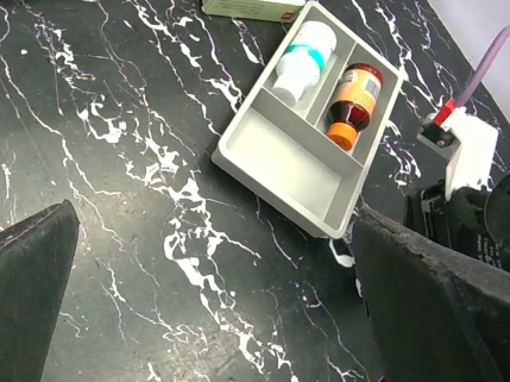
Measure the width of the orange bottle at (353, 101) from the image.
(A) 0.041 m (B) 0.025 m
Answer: A
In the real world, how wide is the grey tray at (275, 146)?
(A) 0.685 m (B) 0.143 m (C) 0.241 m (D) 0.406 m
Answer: B
